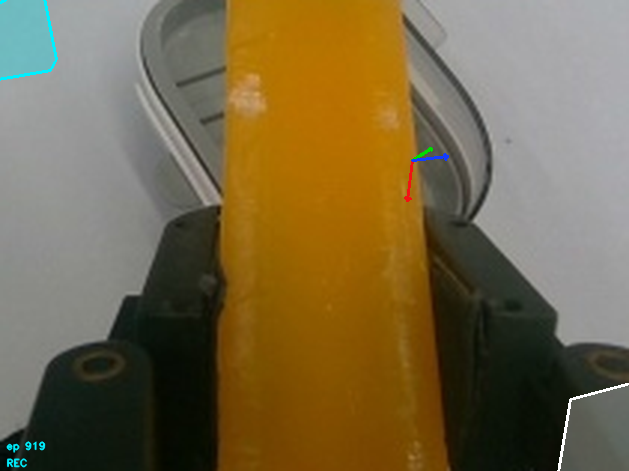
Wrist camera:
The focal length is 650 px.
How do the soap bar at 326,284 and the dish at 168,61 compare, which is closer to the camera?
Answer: The soap bar is closer to the camera.
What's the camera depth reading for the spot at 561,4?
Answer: The camera is 0.287 m from the spot at 561,4.
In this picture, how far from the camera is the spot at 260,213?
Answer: I'd estimate 0.089 m.
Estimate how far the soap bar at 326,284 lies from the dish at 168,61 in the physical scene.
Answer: I get 0.152 m.
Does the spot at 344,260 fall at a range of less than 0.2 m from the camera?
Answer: Yes
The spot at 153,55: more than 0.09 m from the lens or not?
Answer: Yes
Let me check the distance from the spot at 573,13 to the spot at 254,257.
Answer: It comes to 0.253 m.
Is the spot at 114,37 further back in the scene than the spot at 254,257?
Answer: Yes
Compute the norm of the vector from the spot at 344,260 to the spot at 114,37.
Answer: 0.217 m or so.
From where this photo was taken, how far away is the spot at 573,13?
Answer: Roughly 0.286 m.
